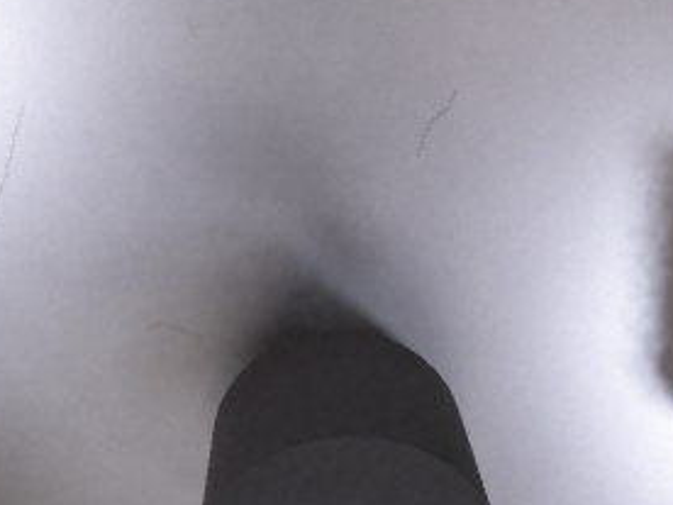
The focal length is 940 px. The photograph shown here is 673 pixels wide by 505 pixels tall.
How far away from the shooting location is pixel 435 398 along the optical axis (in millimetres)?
150

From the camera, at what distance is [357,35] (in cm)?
14.1

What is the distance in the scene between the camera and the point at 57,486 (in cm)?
16.8

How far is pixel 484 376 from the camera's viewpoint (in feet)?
0.54
